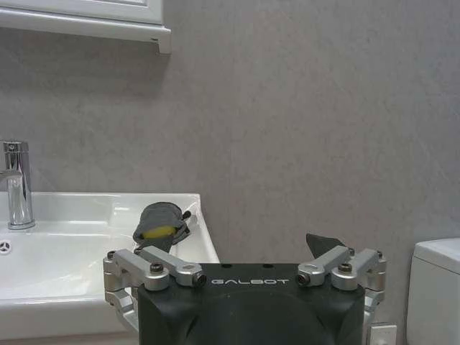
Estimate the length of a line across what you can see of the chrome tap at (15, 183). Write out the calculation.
Actual size ≈ 19.3 cm
Opposite edges: (11, 140), (20, 229)
Size in the image = √((20 − 11)² + (229 − 140)²) = 89 px
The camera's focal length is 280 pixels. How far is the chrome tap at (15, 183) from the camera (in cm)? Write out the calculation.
Depth = focal length × actual size / size in the image = 280 × 19.3 / 89 = 60.7 cm
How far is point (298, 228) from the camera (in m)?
0.824
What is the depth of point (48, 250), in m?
0.578
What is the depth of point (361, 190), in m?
0.846
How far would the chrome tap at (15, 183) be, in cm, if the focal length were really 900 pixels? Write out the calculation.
Depth = focal length × actual size / size in the image = 900 × 19.3 / 89 = 195.2 cm
